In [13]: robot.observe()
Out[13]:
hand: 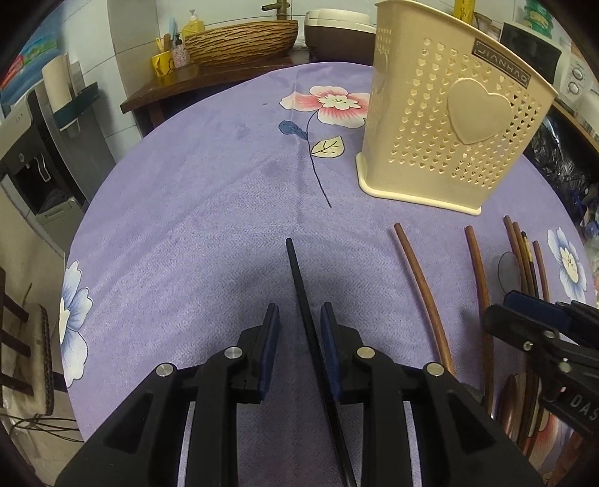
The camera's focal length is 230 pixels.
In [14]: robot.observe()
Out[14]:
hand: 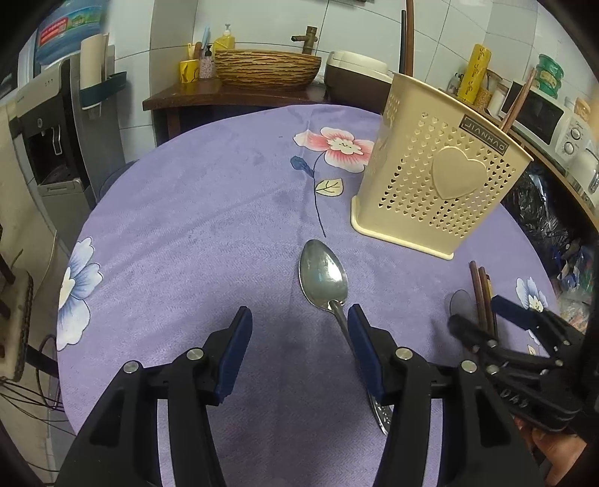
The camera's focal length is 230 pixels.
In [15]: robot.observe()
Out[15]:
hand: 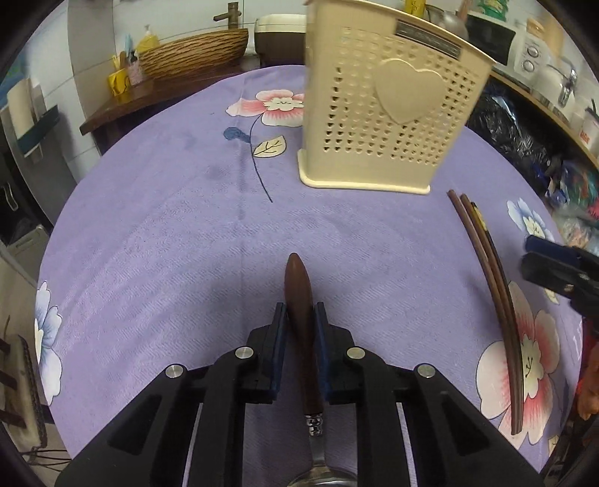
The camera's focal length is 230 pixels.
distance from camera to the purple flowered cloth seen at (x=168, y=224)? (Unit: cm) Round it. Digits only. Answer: 16
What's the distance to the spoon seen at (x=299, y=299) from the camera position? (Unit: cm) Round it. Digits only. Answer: 12
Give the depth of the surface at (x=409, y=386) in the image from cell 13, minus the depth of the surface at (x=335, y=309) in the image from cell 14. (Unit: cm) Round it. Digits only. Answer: -10
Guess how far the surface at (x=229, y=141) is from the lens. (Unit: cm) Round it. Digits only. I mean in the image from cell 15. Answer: 22
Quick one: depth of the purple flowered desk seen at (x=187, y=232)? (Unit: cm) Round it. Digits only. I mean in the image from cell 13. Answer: 16
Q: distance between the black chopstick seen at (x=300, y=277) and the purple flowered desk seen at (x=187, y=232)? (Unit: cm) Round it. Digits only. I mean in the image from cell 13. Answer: 9
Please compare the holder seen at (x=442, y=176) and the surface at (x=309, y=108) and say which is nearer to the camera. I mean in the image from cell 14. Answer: holder seen at (x=442, y=176)
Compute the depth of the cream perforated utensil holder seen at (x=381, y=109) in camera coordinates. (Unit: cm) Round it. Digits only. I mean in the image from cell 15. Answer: 13
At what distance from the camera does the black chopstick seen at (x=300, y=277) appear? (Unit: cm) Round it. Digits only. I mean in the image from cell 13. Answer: 14
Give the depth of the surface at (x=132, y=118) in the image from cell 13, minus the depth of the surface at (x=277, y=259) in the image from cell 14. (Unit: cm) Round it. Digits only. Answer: 35
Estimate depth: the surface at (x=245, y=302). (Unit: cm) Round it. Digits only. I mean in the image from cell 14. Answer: 16
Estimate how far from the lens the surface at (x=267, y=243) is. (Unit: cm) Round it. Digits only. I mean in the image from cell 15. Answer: 15
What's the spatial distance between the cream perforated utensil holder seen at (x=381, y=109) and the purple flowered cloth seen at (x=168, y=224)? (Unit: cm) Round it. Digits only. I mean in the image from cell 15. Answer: 18
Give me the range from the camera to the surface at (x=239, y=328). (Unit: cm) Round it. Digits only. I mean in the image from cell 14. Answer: 10
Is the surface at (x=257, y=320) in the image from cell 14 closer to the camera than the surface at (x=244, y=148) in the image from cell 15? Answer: Yes
